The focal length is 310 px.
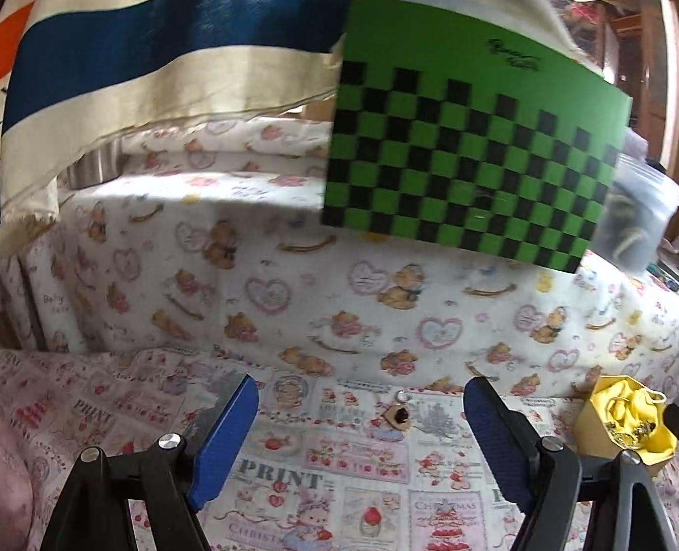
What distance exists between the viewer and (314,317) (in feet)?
0.735

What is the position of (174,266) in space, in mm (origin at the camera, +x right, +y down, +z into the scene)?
(-130, -8, 218)

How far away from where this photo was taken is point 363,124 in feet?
0.460

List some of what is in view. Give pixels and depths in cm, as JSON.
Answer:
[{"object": "printed cloth", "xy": [310, 493], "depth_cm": 15.2}]

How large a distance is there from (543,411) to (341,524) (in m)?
0.213

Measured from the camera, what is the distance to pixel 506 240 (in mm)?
161

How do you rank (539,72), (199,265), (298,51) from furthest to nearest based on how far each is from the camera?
(199,265), (298,51), (539,72)

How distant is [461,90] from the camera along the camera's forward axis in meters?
0.124

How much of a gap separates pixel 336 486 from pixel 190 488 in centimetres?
13.6

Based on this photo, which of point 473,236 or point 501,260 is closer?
point 473,236

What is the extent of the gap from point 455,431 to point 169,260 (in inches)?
10.35

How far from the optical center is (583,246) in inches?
6.04

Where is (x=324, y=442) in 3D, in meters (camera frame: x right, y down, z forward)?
(-0.012, 0.114, 0.189)

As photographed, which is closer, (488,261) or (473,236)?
(473,236)

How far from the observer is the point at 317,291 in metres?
0.214

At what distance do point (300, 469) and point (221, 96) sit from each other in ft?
0.754

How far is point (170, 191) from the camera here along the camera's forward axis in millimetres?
208

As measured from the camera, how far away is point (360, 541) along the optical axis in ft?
0.416
